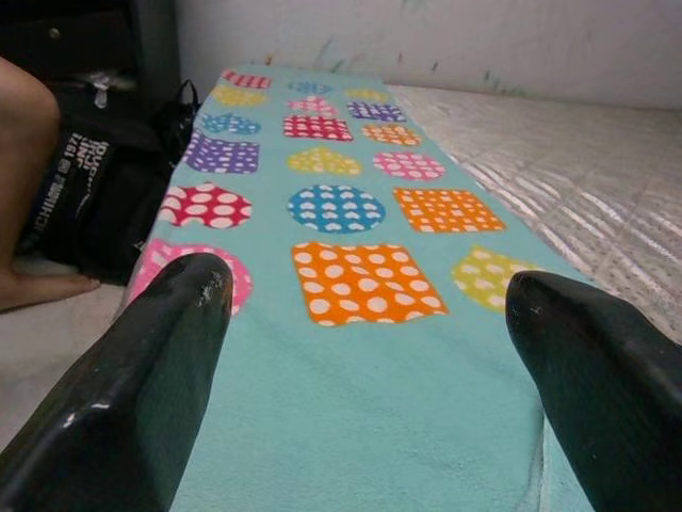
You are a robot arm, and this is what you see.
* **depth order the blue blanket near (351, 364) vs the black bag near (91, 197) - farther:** The black bag
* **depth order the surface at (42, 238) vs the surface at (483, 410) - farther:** The surface at (42, 238)
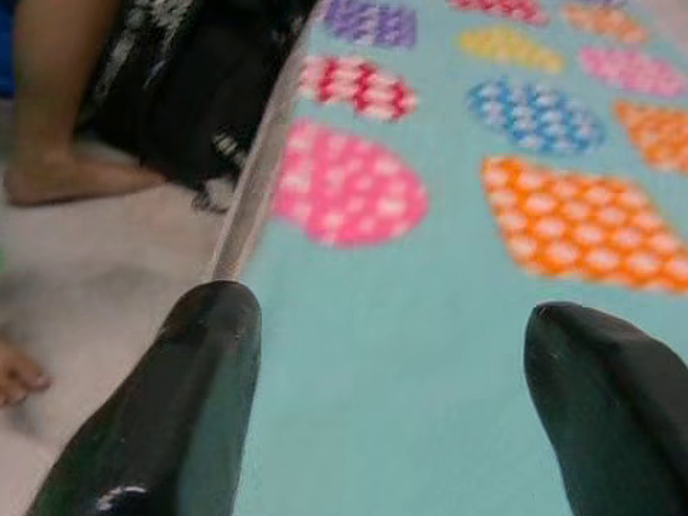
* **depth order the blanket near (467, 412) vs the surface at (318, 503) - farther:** The blanket near (467, 412)
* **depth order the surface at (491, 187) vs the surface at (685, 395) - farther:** The surface at (491, 187)
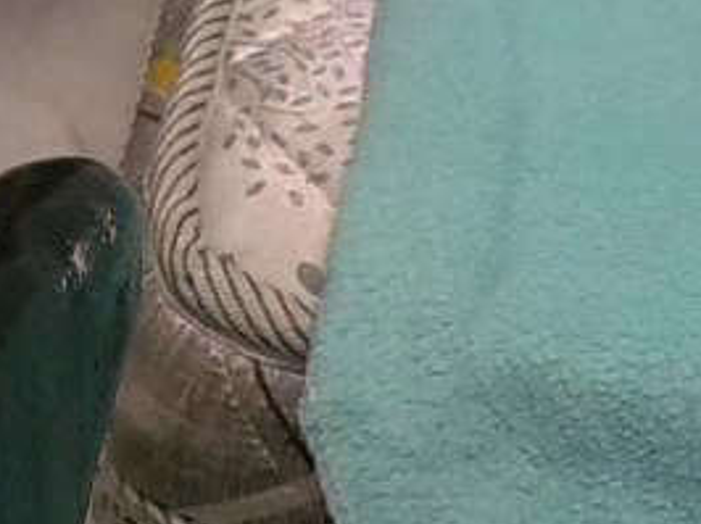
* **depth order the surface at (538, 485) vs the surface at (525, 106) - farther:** The surface at (525, 106)
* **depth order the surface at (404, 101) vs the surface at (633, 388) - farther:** The surface at (404, 101)
